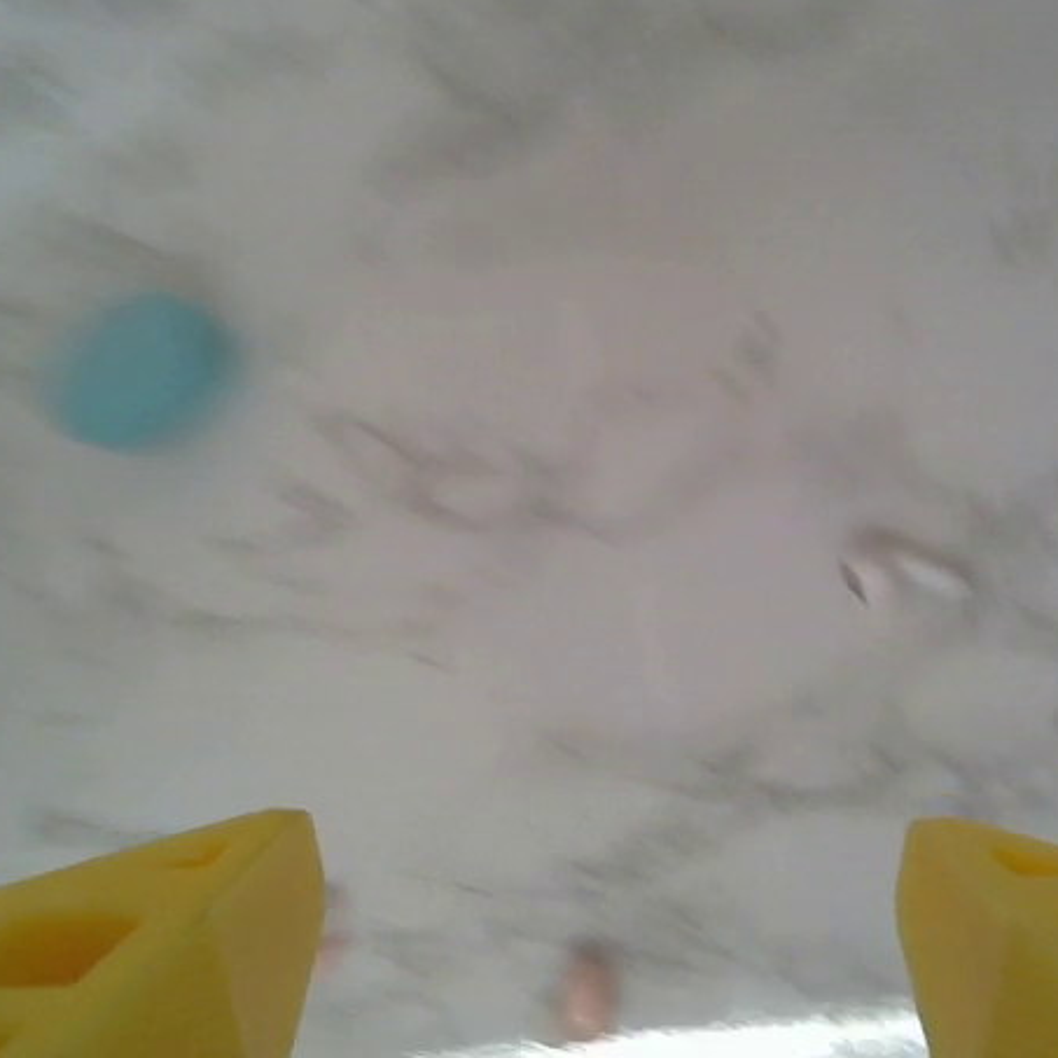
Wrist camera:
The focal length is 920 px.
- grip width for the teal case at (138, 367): 5.2 centimetres.
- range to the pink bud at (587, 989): 26.5 centimetres.
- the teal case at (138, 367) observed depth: 29.0 centimetres.
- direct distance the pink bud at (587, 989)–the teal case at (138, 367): 23.6 centimetres.
